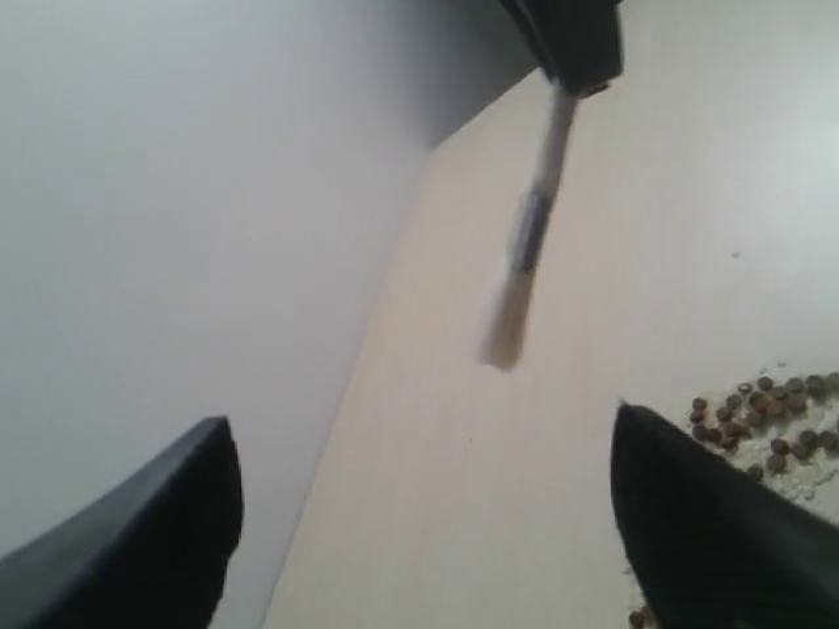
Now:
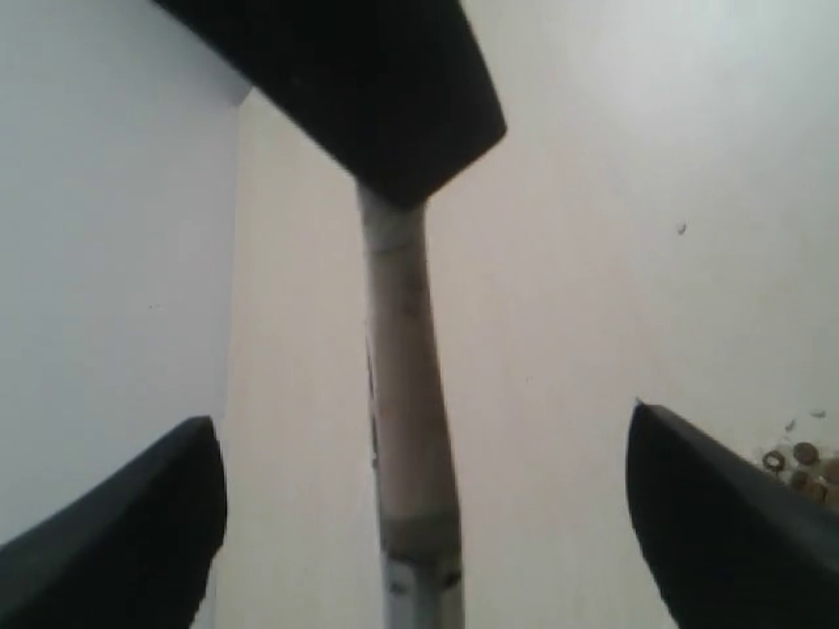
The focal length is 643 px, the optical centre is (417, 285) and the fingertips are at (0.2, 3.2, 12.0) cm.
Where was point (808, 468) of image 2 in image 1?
[765, 392]
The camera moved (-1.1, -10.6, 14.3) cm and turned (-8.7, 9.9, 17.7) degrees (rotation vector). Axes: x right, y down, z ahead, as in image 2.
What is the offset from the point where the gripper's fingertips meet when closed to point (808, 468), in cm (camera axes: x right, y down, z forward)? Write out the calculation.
In image 1: (765, 392)
Lens distortion: small
Corrected for the turn = (765, 392) rotated by (8.7, -9.9, -17.7) degrees = (633, 205)
Parallax in y = 205 − 468 = -263 px
Pixels from centre = 205 − 285 = -80 px
Depth = (focal length × move down − pixels from centre × move ahead) ÷ parallax = (643 × (-10.6) − (-80) × 14.3) ÷ (-263) = (-6815.8 − (-1144)) ÷ (-263) = -5671.8 ÷ (-263) = 21.6 cm
Right of the camera = (x − centre x) × depth ÷ focal length = (808 − 417) × 21.6 ÷ 643 = 13.1 cm
Down from the camera = (y − centre y) × depth ÷ focal length = (468 − 285) × 21.6 ÷ 643 = 6.1 cm
From the fingertips = (right, down, depth) − fingertips = (13.1, 6.1, 21.6) − (0.2, 3.2, 12.0) = (12.9, 2.9, 9.6) cm
Between the fingers? no
